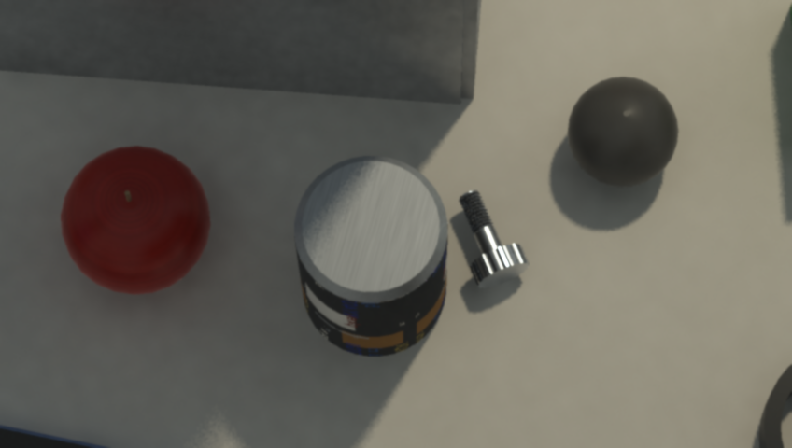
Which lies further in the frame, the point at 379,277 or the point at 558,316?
the point at 558,316

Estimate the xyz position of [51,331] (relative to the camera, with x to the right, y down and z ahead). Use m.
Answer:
(-0.177, 0.055, 1.510)

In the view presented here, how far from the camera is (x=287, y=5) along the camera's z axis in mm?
1428

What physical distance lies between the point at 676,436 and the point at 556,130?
0.572ft

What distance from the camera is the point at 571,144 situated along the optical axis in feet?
4.93

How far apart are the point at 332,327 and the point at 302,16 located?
0.513ft

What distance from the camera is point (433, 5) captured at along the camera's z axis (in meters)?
1.41

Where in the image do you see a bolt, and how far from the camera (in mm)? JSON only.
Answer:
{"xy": [490, 245], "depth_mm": 1500}

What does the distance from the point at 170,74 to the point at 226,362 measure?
0.511 ft

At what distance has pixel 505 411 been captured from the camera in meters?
1.50

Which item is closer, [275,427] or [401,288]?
[401,288]

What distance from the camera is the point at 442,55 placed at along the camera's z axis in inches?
58.16

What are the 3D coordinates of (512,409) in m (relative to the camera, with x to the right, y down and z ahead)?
(0.059, 0.094, 1.495)

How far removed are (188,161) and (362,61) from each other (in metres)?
0.11

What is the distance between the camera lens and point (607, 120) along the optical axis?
1.48 meters

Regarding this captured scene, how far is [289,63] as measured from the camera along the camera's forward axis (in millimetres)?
1507

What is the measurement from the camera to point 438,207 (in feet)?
4.64
